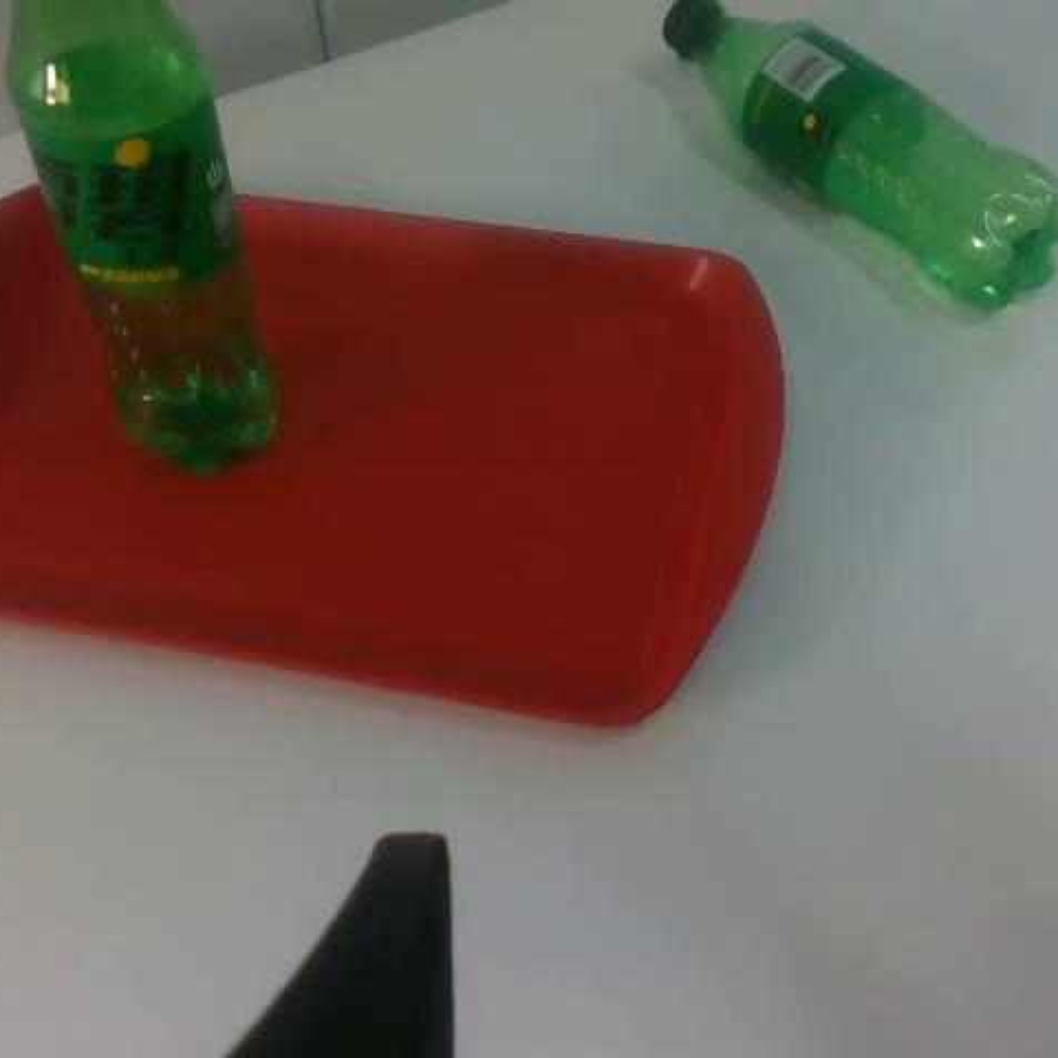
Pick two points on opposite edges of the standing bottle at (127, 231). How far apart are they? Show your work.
Physical span ≈ 5.9 cm
Edges: (68, 252), (232, 196)
Span in pixels = √((232 - 68)² + (252 - 196)²) = 173 px
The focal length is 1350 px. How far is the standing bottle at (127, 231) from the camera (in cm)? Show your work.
Depth = focal length × physical span / span in pixels = 1350 × 5.9 / 173 = 46.0 cm
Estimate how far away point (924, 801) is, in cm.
44.1
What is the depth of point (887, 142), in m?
0.592
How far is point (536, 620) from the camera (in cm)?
49.0
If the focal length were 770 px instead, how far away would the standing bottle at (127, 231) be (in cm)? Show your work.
Depth = focal length × physical span / span in pixels = 770 × 5.9 / 173 = 26.3 cm
